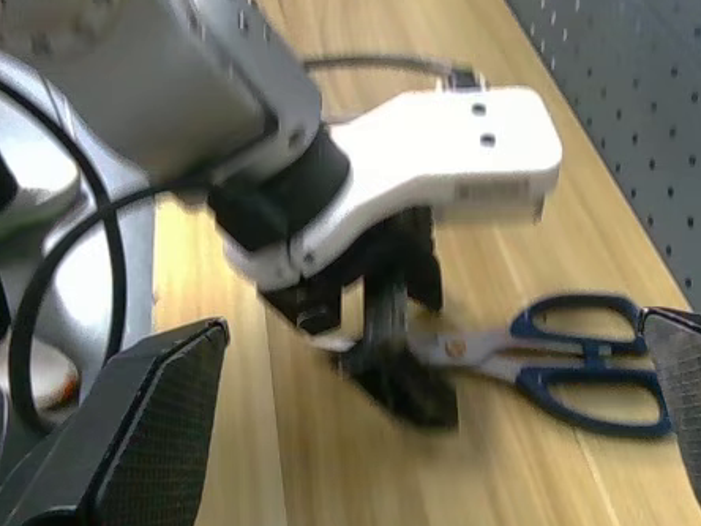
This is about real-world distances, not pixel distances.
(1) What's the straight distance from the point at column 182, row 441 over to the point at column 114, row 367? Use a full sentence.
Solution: Taking depth into account, the point at column 182, row 441 and the point at column 114, row 367 are 1.3cm apart.
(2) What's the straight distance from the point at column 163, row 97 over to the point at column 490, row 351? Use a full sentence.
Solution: Taking depth into account, the point at column 163, row 97 and the point at column 490, row 351 are 19.2cm apart.
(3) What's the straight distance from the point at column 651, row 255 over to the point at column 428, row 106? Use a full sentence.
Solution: Taking depth into account, the point at column 651, row 255 and the point at column 428, row 106 are 21.2cm apart.
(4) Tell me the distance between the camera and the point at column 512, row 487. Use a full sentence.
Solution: Relative to the camera, the point at column 512, row 487 sits at a depth of 25.9cm.
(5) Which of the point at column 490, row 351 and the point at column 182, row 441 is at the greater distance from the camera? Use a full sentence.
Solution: Of the point at column 490, row 351 and the point at column 182, row 441, the one sitting further away is the point at column 490, row 351.
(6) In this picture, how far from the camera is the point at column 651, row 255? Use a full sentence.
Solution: Looking through the camera, the point at column 651, row 255 is about 36.1cm away.
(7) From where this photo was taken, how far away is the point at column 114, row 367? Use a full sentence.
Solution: The depth of the point at column 114, row 367 is 8.0cm.
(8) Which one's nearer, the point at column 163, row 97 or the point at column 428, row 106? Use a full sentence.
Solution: Between the point at column 163, row 97 and the point at column 428, row 106, the lens is nearest to the point at column 163, row 97.
